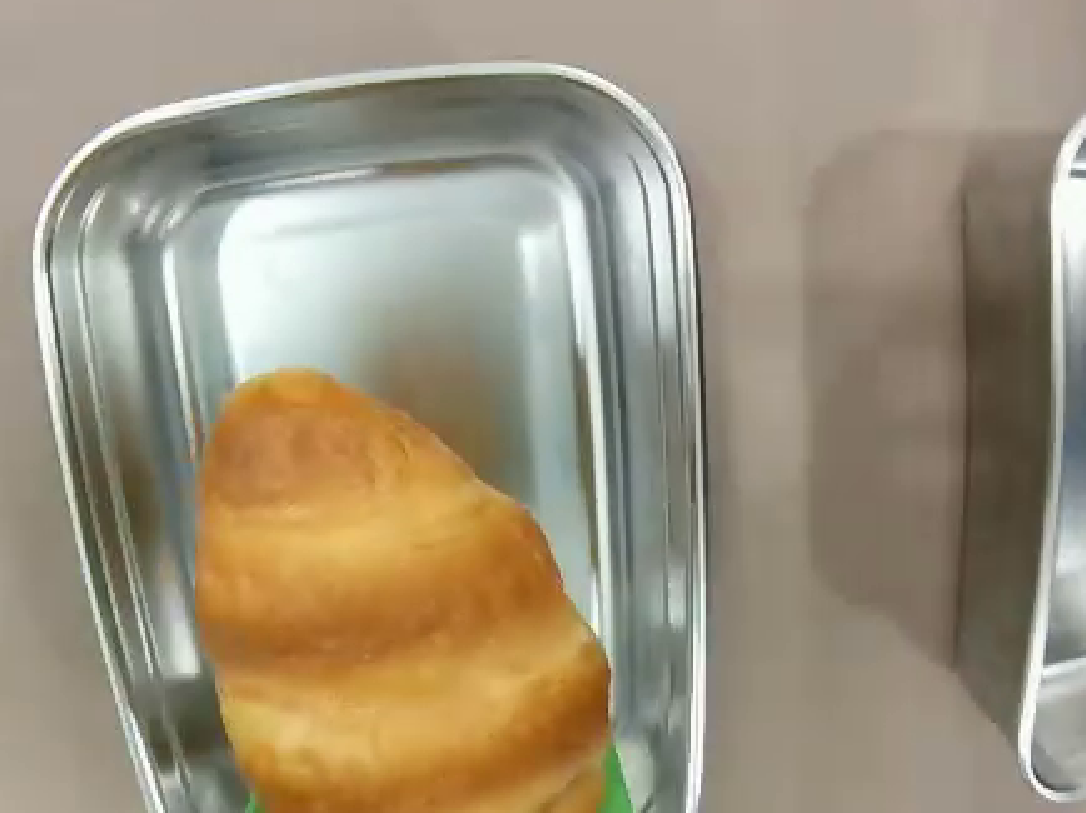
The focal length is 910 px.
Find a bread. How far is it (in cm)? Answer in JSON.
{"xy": [411, 671], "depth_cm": 10.3}
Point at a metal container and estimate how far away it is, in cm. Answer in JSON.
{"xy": [461, 238], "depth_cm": 21.1}
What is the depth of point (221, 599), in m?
0.108
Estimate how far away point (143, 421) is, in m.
0.204
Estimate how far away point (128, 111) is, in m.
0.204
